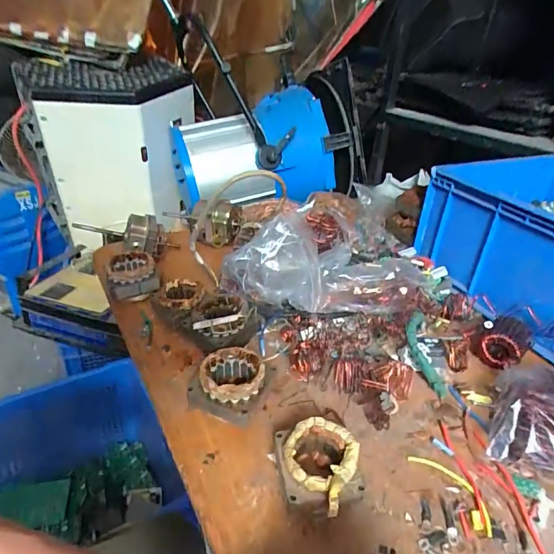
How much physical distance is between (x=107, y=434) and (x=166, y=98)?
36.51 inches

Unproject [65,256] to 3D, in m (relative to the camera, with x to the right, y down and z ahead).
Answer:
(-0.627, -0.061, 1.227)

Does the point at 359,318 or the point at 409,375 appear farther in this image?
the point at 359,318

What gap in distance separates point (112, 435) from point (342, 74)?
1.096 metres

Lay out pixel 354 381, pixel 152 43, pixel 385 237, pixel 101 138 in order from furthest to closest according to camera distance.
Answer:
pixel 152 43
pixel 101 138
pixel 385 237
pixel 354 381

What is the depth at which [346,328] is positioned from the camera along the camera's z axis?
0.603 m

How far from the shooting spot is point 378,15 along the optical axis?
135.2 centimetres

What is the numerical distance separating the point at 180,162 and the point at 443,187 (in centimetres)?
76.4

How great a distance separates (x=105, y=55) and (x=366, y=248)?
1.037 metres

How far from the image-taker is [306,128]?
1070mm

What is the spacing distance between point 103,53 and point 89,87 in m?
0.217

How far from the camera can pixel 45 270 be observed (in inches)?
45.77

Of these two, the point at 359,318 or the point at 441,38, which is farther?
the point at 441,38

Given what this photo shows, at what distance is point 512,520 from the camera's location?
0.386 meters

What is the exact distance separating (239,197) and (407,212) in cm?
56.3

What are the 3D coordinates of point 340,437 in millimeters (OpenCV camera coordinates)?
(61, 155, 399)

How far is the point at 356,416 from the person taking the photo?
1.577ft

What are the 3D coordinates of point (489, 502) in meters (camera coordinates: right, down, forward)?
(0.206, 0.218, 0.399)

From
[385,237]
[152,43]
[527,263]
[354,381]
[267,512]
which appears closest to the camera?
[267,512]

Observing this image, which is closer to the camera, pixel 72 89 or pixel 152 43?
pixel 72 89

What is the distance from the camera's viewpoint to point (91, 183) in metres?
1.256

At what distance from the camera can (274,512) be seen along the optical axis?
0.386 metres

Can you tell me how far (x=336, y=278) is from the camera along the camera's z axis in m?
0.600
